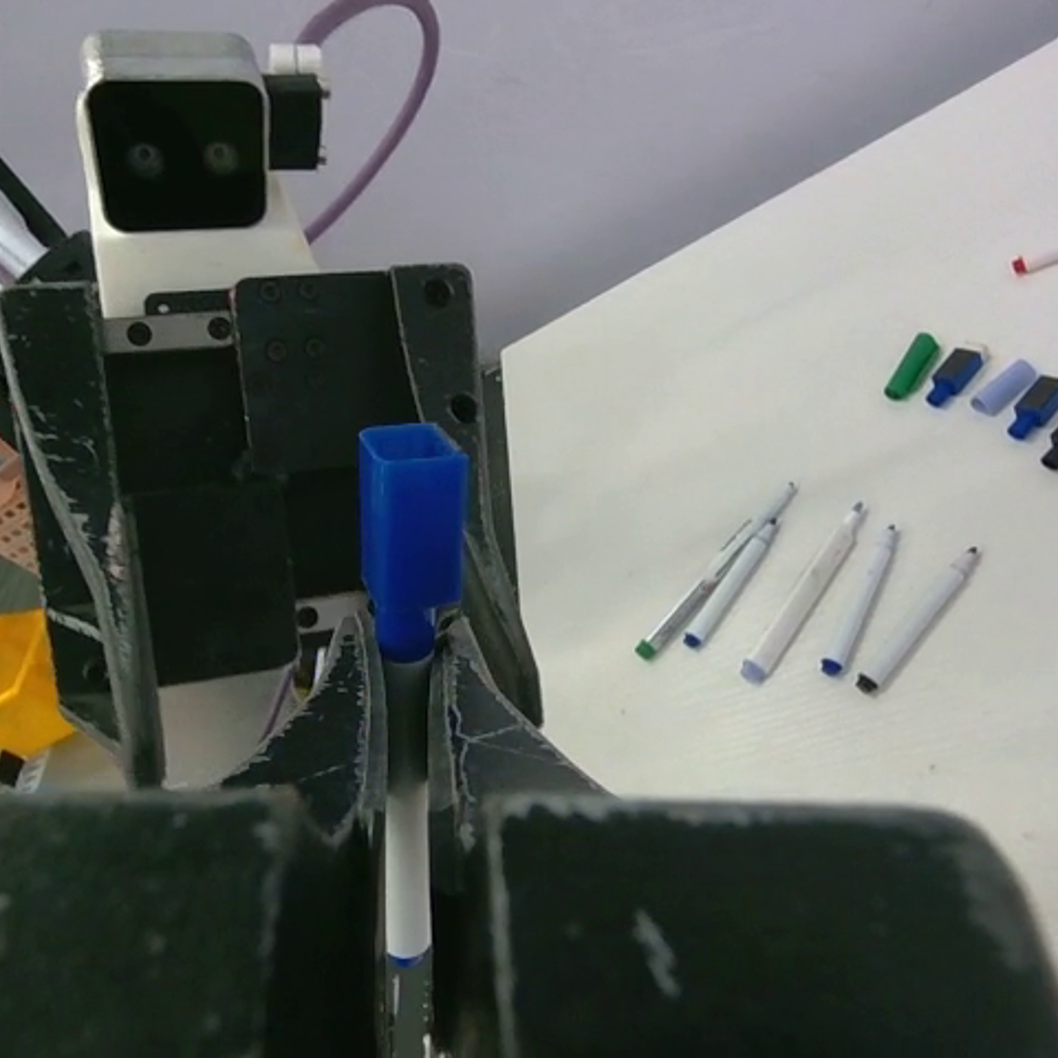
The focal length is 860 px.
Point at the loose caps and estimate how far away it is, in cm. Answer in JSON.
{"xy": [999, 393], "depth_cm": 43.1}
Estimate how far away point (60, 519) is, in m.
0.172
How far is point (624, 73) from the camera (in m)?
0.639
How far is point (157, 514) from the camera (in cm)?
20.7
